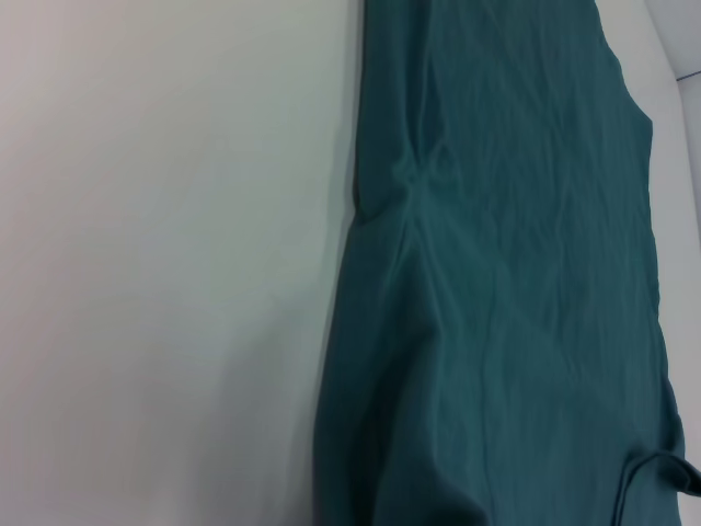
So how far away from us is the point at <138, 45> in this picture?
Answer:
Approx. 0.191 m
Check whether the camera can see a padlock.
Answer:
No
